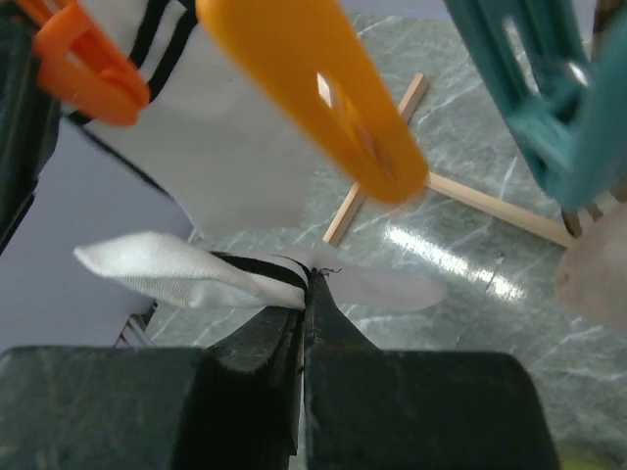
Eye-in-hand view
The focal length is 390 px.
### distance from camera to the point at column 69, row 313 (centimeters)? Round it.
The point at column 69, row 313 is at a depth of 68 cm.

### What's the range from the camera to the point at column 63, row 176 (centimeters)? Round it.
The point at column 63, row 176 appears at a camera distance of 59 cm.

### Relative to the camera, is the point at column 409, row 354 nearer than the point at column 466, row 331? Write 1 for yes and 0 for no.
1

